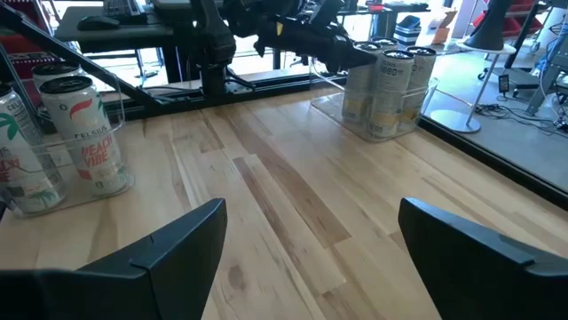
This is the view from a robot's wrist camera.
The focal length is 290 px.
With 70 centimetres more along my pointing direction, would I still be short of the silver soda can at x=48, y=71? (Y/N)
N
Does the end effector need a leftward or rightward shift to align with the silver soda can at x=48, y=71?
left
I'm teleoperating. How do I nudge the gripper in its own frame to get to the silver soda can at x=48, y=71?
32.0 centimetres left, then 3.3 centimetres up, then 28.5 centimetres forward
